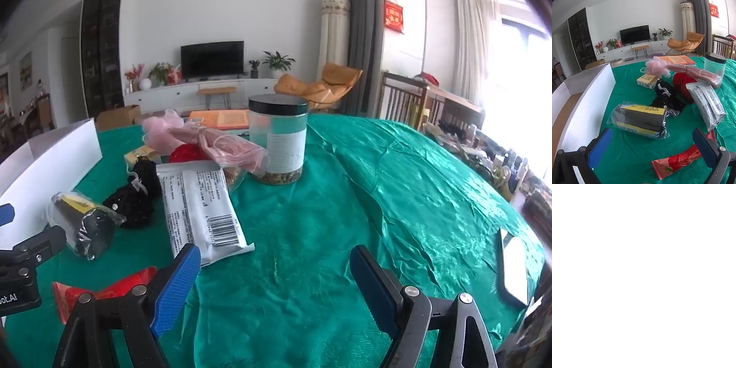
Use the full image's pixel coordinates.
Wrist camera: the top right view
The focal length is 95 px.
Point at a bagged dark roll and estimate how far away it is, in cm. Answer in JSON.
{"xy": [641, 120], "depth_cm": 17.4}
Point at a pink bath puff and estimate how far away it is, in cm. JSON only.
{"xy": [658, 67], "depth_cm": 33.8}
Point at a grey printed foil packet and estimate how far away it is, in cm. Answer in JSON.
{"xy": [705, 103], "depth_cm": 19.9}
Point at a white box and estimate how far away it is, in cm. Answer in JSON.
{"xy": [589, 106], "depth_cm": 19.2}
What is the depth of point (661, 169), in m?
0.13
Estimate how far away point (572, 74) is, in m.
2.84
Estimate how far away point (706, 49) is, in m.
2.04
